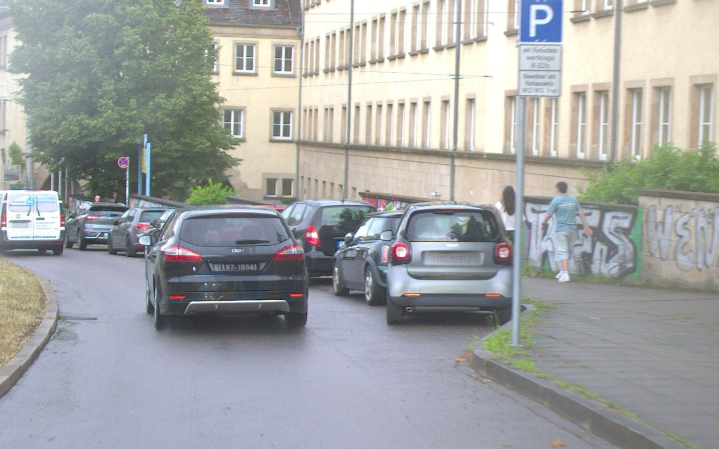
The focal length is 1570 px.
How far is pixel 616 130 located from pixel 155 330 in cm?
2535

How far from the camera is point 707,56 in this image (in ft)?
114

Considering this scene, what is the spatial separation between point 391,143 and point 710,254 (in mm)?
45325

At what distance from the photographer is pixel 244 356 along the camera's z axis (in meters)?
15.3

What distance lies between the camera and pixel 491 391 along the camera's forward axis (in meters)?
12.5

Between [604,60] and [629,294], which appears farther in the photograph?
[604,60]

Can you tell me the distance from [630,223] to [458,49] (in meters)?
32.0

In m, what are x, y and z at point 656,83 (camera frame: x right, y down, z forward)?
(7.24, -3.42, 38.19)

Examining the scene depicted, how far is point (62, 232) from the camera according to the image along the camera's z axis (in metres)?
43.9

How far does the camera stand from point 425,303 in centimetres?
1930

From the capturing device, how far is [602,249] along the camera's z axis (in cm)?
2769

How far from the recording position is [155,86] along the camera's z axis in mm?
68613

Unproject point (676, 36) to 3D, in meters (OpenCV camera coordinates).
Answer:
(7.40, -4.36, 36.62)

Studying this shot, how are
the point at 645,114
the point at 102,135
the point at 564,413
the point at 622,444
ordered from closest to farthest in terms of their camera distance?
the point at 622,444, the point at 564,413, the point at 645,114, the point at 102,135

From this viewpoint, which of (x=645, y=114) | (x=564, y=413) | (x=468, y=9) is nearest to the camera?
(x=564, y=413)

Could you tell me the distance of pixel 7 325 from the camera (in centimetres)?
1710

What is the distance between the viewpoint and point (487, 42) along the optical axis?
176 ft

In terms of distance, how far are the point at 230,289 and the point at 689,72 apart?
2080 centimetres

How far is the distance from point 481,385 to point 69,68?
184 feet

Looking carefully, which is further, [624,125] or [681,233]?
[624,125]

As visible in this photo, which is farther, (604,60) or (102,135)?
(102,135)

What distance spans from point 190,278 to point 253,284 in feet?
2.35

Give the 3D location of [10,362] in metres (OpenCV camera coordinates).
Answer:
(-3.06, 1.20, 13.74)
